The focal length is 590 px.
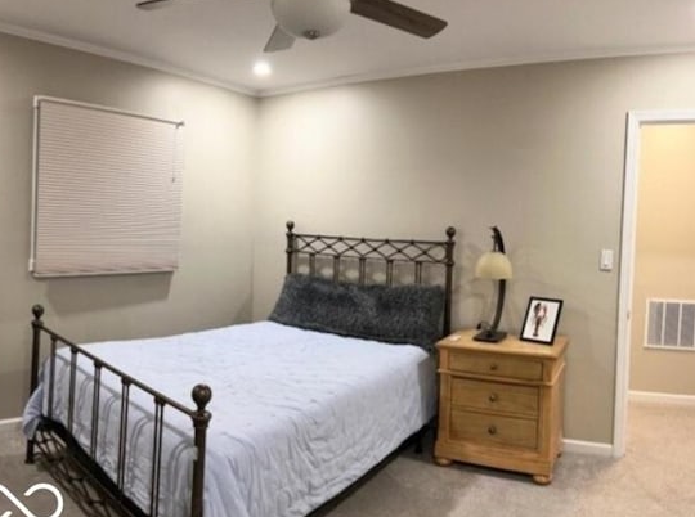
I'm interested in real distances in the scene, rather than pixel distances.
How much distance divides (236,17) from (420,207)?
175 cm

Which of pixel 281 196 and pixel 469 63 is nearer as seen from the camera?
pixel 469 63

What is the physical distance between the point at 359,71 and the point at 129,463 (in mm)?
3059

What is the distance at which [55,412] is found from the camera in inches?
118

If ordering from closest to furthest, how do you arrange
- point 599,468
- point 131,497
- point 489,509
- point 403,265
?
1. point 131,497
2. point 489,509
3. point 599,468
4. point 403,265

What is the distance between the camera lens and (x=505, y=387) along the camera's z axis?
3.33 metres

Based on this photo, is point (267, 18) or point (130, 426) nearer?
point (130, 426)

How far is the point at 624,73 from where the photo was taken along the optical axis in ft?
11.9

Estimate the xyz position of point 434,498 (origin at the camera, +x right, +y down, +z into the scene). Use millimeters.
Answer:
(446, 1234, 3031)

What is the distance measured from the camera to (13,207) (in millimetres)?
3587

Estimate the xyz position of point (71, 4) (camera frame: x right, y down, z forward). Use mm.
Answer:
(-1452, -1336, 3119)

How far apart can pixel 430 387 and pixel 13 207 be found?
2777mm

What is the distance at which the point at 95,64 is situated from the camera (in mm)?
3874

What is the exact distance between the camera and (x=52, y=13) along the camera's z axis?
128 inches

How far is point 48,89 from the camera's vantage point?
12.0 ft

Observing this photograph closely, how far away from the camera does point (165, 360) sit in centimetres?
299

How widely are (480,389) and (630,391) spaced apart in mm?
2261

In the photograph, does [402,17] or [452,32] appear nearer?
[402,17]

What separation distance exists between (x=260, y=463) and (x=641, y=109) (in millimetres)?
3013

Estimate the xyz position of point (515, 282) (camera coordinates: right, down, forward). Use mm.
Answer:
(1085, 155, 3851)

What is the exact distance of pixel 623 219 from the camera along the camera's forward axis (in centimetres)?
362

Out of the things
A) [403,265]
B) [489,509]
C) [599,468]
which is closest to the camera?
[489,509]

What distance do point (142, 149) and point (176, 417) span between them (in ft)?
8.16
